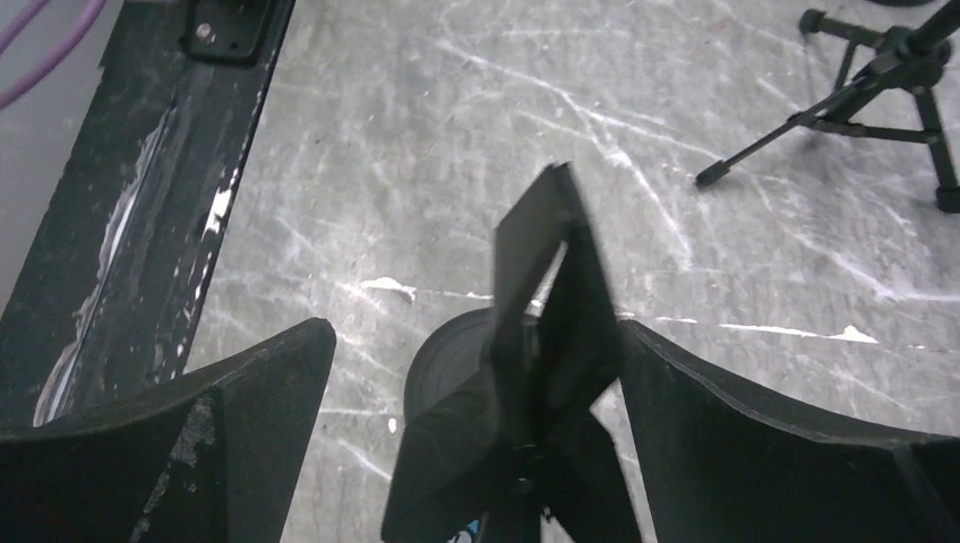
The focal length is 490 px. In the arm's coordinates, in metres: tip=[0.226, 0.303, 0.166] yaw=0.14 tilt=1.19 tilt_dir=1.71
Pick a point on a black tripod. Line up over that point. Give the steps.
Black tripod: pixel (915, 51)
Going straight down, the gripper lands at: (477, 382)
Offset right in the image ≈ 0.242 m
Offset up in the image ≈ 0.172 m
Image right, in the arm's axes = (cos(yaw), sin(yaw)) = (cos(0.14), sin(0.14)) = (0.990, 0.140)
Image up, in the arm's axes = (-sin(yaw), cos(yaw)) = (-0.140, 0.990)
Move = offset right · image right + offset up · image up = 0.242 · (0.990, 0.140) + 0.172 · (-0.140, 0.990) = (0.215, 0.204) m
Goal = tip + move = (0.226, 0.303) + (0.215, 0.204) = (0.441, 0.507) m
Distance to move = √(0.215² + 0.204²) = 0.296 m
Lined up before the move (within 0.02 m)? 0.296 ≥ 0.02, so no
